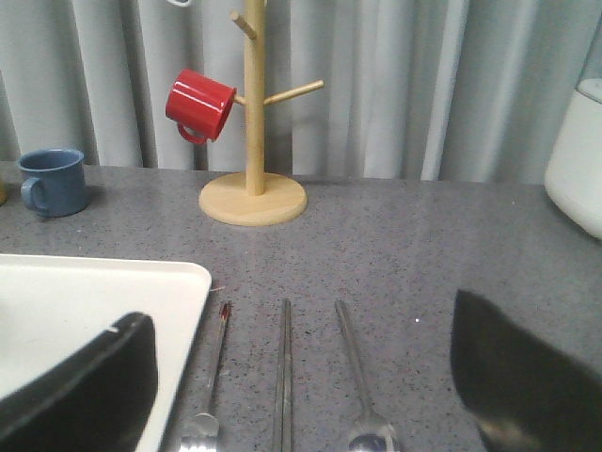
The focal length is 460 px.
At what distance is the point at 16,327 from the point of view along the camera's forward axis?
41.0 cm

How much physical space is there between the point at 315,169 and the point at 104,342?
2.119 feet

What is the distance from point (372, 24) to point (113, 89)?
1.313 ft

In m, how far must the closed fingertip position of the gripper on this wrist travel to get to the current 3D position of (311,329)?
0.316

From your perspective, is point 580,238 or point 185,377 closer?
point 185,377

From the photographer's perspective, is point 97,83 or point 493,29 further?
point 97,83

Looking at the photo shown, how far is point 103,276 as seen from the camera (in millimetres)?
477

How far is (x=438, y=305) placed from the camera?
461mm

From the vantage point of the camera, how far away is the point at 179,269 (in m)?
0.482

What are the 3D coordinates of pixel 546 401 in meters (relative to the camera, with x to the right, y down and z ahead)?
(0.041, 0.031, 0.078)

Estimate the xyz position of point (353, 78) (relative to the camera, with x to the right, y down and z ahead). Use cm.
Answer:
(8.0, -19.8, 67.3)

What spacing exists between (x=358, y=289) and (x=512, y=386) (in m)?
0.391

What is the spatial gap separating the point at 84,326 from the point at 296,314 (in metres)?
0.190

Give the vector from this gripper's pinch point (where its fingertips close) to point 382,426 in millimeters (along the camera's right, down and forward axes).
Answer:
(58, 121, 222)

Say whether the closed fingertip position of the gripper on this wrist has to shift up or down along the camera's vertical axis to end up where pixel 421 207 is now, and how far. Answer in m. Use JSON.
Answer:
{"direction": "up", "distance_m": 0.042}

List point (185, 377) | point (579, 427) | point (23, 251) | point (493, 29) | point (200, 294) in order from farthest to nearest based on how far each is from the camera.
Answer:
point (493, 29)
point (23, 251)
point (200, 294)
point (185, 377)
point (579, 427)

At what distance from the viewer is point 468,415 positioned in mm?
350

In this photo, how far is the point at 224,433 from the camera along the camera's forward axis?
329mm

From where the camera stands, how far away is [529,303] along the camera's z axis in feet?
1.540

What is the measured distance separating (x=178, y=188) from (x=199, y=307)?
0.281m

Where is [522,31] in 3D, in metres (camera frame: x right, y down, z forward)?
(0.298, -0.244, 0.622)

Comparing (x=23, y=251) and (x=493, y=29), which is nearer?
(x=23, y=251)

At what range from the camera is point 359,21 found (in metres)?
0.635

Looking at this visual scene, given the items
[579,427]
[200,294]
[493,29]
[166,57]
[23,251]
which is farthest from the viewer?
[166,57]

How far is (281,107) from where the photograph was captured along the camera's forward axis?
0.696 metres

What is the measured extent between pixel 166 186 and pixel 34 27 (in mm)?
307

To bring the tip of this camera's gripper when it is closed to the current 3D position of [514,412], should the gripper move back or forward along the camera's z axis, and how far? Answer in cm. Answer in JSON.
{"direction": "back", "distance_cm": 2.7}
